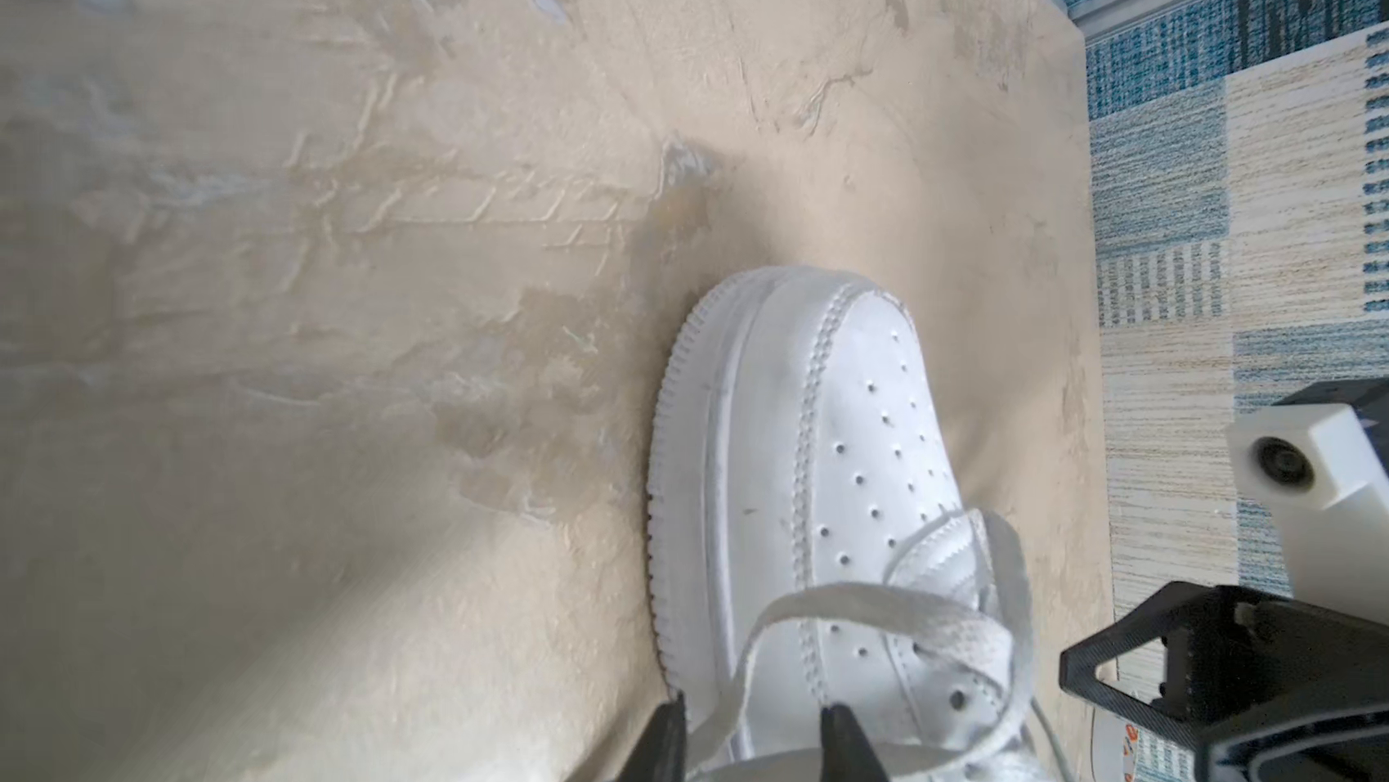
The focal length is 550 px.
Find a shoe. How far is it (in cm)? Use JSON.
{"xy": [836, 587], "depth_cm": 11.7}
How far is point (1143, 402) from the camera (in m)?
0.586
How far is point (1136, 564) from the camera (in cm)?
62.0
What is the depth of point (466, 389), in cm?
11.5
